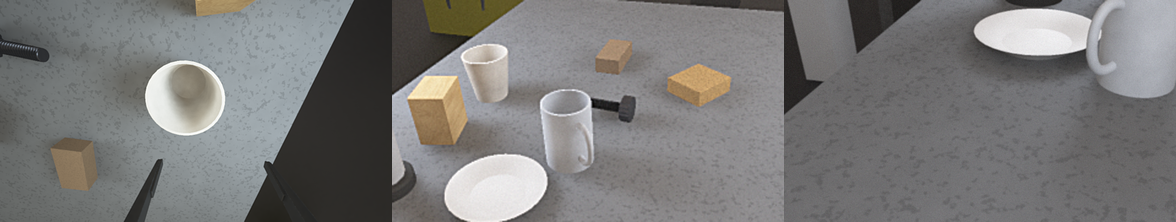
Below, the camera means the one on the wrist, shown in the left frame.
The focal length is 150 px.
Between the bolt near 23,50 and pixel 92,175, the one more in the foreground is the bolt near 23,50.
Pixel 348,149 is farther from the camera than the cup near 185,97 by 1110 millimeters.
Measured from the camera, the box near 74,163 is 285 millimeters away.
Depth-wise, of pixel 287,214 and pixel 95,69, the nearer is pixel 95,69.
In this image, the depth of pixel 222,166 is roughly 335 millimeters.
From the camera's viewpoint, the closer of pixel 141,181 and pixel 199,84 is pixel 199,84.
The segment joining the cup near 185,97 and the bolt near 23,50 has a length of 231 millimeters.
